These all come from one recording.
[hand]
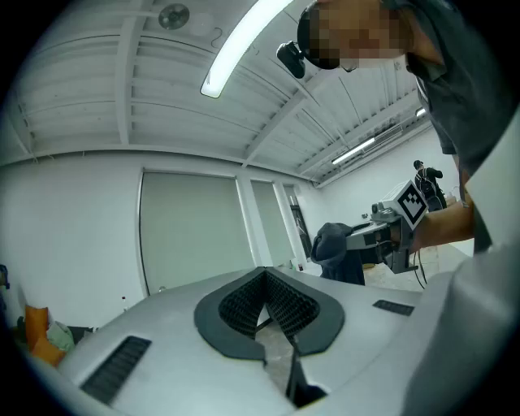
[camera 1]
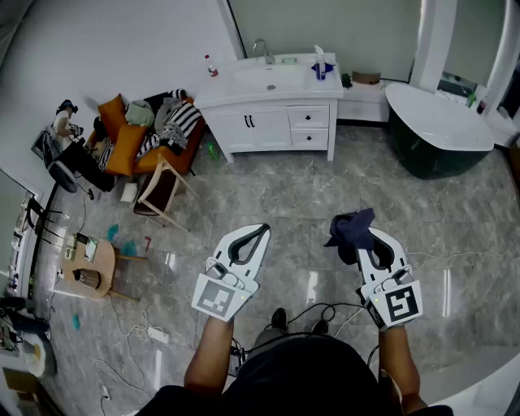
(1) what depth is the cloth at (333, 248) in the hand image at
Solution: 0.19 m.
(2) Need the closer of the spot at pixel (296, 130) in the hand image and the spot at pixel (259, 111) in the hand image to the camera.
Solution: The spot at pixel (259, 111) in the hand image.
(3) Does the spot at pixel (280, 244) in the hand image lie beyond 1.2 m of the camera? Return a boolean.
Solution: True
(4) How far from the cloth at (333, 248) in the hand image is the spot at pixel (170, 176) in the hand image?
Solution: 2.14 m.
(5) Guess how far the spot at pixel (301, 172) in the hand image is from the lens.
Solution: 3.22 m.
